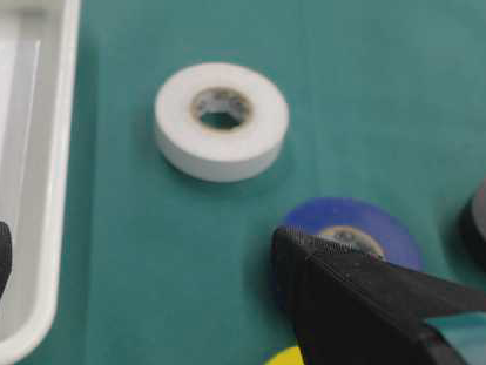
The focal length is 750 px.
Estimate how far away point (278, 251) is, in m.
0.160
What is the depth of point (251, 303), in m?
0.373
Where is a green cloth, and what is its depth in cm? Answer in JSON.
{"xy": [392, 54], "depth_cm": 48.4}
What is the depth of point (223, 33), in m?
0.489
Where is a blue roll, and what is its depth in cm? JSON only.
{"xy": [358, 224], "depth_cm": 38.1}
